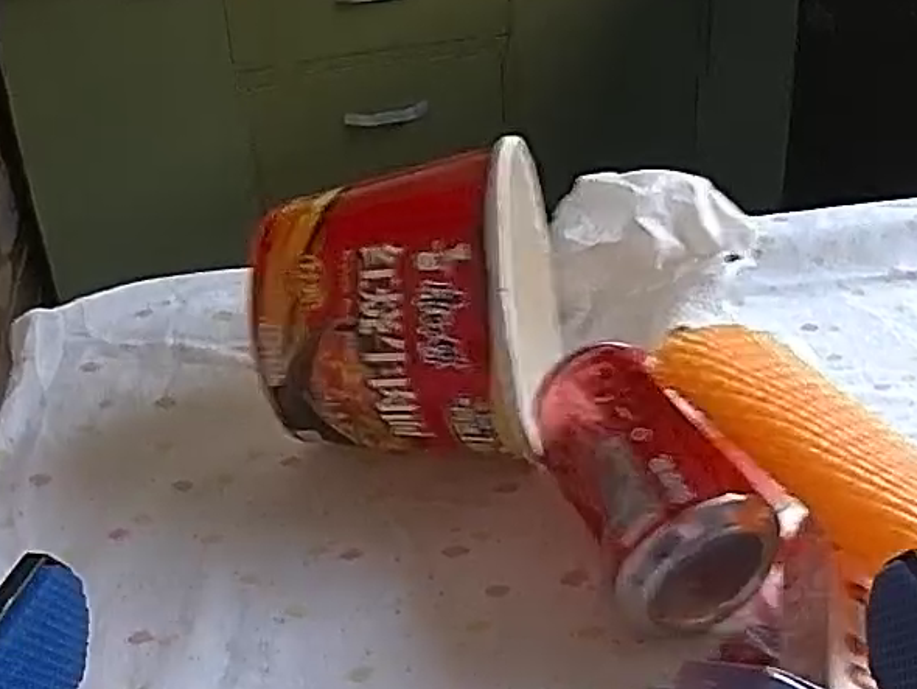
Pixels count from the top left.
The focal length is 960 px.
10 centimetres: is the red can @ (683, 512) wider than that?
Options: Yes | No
No
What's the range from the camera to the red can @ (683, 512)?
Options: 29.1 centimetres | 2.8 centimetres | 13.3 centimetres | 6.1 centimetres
29.1 centimetres
